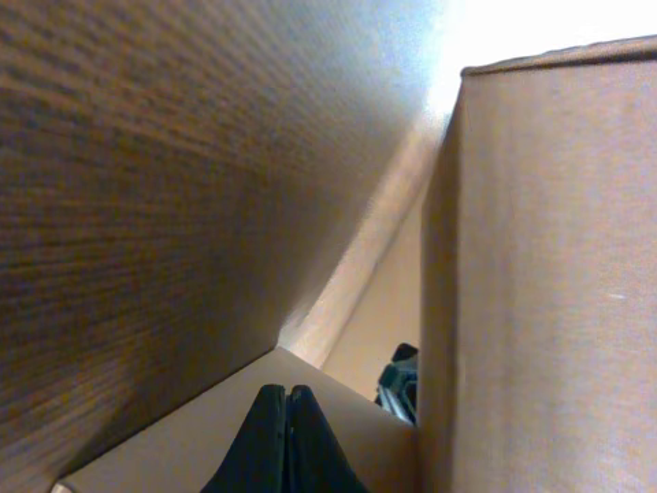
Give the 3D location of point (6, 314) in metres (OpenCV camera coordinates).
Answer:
(-0.050, 0.011, 0.065)

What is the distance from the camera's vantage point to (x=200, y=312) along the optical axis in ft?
0.464

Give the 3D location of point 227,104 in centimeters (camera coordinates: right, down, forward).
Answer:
(-2.3, -3.2, 9.8)

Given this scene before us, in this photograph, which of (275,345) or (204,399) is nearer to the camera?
(204,399)

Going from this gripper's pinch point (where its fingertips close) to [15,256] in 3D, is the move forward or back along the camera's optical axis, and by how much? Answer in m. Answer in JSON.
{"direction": "back", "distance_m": 0.033}

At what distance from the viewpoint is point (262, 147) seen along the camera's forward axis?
4.95 inches

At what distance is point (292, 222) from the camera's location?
0.192m

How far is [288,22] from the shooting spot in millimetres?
105

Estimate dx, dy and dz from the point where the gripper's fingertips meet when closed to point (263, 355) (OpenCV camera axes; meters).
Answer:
(-0.029, 0.030, 0.163)

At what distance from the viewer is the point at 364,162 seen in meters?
0.269

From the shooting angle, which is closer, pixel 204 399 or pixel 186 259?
pixel 186 259

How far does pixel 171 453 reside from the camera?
0.444ft

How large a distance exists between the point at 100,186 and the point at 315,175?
0.125m

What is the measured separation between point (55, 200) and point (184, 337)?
8.2 centimetres

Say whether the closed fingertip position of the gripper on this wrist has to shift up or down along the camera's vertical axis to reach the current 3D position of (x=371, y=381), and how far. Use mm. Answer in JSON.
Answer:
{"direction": "down", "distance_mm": 261}

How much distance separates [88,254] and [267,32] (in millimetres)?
62

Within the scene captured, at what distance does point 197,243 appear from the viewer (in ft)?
0.381

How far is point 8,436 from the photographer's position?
0.079 m

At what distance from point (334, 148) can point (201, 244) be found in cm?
9.6

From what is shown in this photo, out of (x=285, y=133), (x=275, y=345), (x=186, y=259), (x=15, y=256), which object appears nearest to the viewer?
(x=15, y=256)

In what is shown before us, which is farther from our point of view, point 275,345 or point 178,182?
point 275,345

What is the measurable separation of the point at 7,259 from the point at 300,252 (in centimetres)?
17.4

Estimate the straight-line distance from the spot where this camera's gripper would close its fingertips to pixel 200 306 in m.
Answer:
0.057

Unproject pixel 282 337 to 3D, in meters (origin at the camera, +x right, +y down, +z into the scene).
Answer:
(-0.031, 0.061, 0.296)

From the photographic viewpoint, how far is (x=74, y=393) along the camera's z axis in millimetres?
93

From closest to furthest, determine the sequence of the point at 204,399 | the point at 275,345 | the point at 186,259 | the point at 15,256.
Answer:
the point at 15,256, the point at 186,259, the point at 204,399, the point at 275,345

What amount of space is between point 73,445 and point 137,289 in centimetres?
4.3
